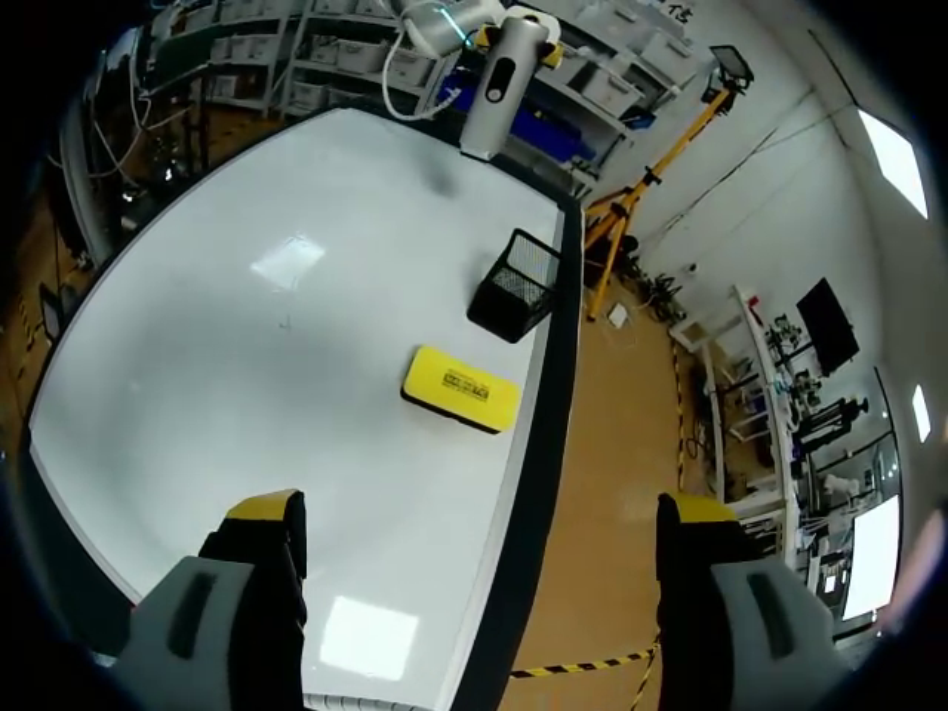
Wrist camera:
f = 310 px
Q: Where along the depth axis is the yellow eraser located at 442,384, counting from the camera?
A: 28.6 centimeters from the camera.
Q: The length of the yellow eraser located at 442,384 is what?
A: around 11.1 centimeters
